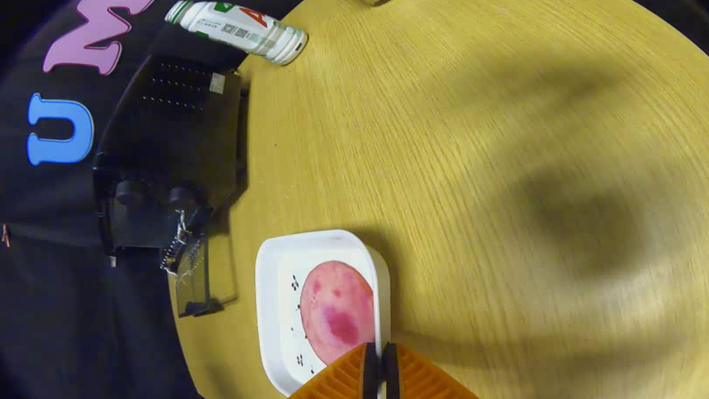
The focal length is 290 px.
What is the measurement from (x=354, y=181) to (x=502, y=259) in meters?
0.126

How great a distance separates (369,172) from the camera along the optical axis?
20.9 cm

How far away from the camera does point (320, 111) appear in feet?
0.860

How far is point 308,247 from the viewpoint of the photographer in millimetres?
212

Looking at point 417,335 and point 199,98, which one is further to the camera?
point 199,98

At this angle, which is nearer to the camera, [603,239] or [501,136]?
[603,239]

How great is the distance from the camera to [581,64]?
0.110 metres

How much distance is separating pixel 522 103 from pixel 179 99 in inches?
15.14

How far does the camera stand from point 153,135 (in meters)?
0.269

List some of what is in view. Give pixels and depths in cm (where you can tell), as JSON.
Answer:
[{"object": "white bottle", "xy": [238, 32]}, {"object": "food", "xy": [336, 312], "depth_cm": 17.3}, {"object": "toaster oven", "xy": [168, 159], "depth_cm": 27.5}, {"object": "white plate", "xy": [272, 317], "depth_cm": 22.7}]

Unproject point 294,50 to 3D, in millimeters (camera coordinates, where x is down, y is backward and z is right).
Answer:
(-223, -321, -83)

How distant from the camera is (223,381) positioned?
404 mm

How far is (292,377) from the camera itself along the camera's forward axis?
199 millimetres

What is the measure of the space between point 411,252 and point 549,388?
0.132 m

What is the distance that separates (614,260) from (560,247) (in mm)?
31

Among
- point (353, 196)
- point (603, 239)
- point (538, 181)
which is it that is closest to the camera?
point (603, 239)

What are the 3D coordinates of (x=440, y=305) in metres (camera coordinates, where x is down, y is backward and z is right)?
(0.073, -0.157, 0.051)

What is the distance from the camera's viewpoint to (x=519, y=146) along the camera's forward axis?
136 mm
